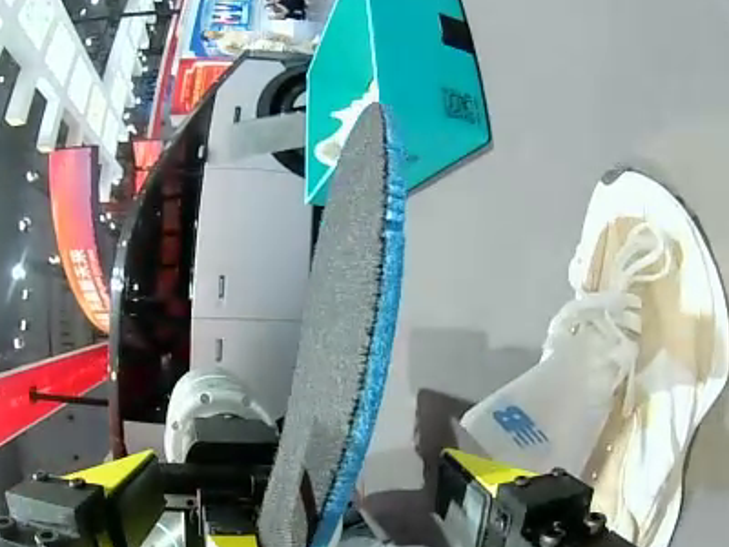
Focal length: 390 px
**Question:** What's the depth to the spot at pixel [70, 108]? (Unit: meters)
**Answer:** 5.21

**Question:** What's the depth to the spot at pixel [115, 103]? (Unit: meters)
**Answer:** 5.81

**Question:** What's the depth to the spot at pixel [502, 409]? (Unit: meters)
**Answer:** 0.16

**Question:** What's the depth to the spot at pixel [155, 310]? (Unit: meters)
**Answer:** 2.31

**Question:** What's the depth to the spot at pixel [35, 68]? (Unit: meters)
**Answer:** 3.95

**Question:** What's the depth to the spot at pixel [316, 172]? (Unit: meters)
**Answer:** 0.69

